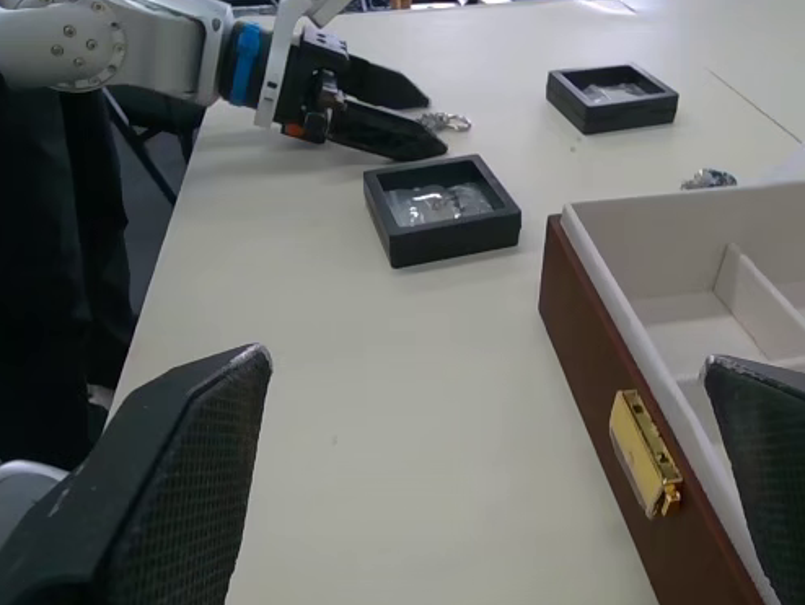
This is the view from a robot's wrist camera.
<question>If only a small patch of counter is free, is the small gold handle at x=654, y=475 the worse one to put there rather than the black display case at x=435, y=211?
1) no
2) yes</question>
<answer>1</answer>
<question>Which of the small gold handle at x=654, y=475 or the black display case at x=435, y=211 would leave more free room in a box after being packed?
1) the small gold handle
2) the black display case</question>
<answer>1</answer>
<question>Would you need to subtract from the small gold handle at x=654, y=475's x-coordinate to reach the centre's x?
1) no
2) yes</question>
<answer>2</answer>
